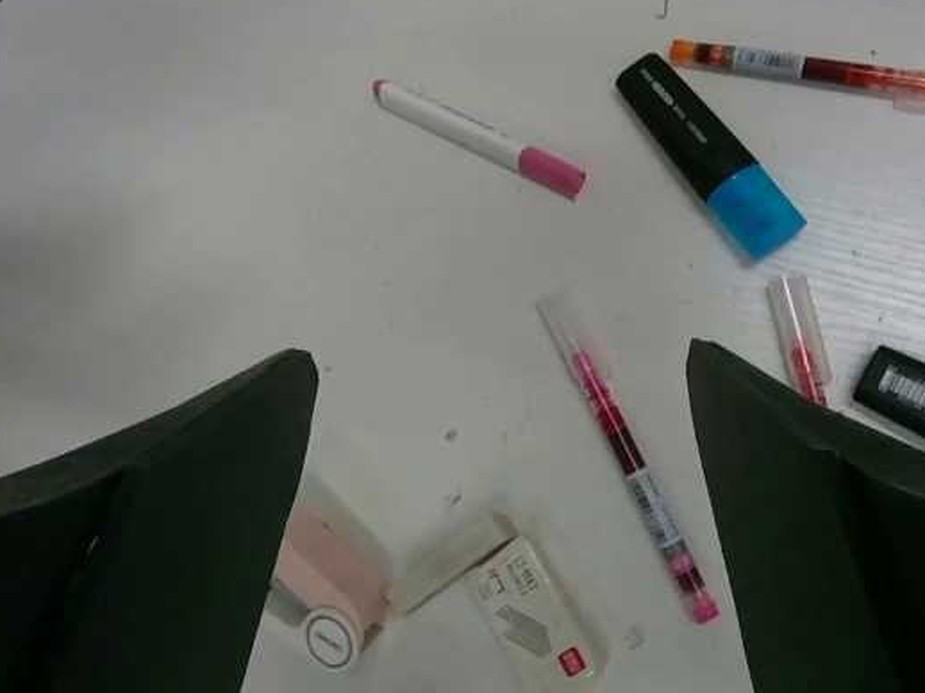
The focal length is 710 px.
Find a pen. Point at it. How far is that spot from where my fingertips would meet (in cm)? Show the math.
Where the fingertips would meet: at (500, 361), depth: about 14.9 cm
Pen: at (583, 358), depth: about 29.4 cm
Forward = object depth - fingertip depth = 29.4 - 14.9 = 14.5 cm
Right of the fingertips: about 2.9 cm
Down from the fingertips: about 1.8 cm
Total distance = sqrt(forward^2 + right^2 + down^2) = sqrt(14.5^2 + 2.9^2 + 1.8^2) = 14.9 cm
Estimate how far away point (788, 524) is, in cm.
9.5
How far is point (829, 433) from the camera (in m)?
0.093
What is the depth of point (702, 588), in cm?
25.8
